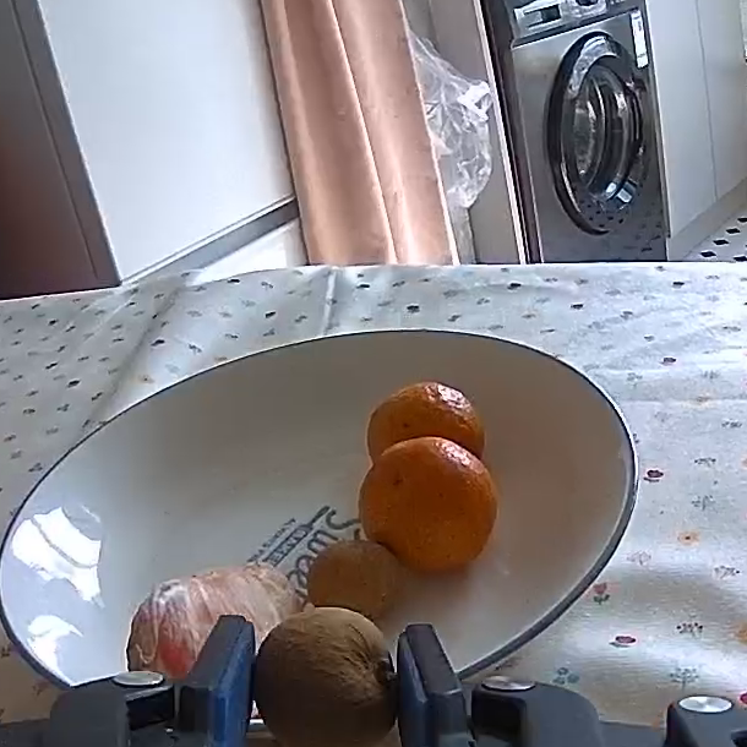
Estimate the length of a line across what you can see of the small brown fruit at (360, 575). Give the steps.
Real span ≈ 2.7 cm
Edge pixels: (311, 565), (401, 585)
Span in the image = sqrt((401 - 311)^2 + (585 - 565)^2) = 92 px
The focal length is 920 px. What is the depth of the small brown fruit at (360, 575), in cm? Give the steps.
Depth = focal length * real span / span in the image = 920 * 2.7 / 92 = 27.0 cm
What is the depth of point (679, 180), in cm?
217.3
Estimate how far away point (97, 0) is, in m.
1.030
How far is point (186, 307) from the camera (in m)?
0.527
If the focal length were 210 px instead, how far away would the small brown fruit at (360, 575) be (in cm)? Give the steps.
Depth = focal length * real span / span in the image = 210 * 2.7 / 92 = 6.2 cm
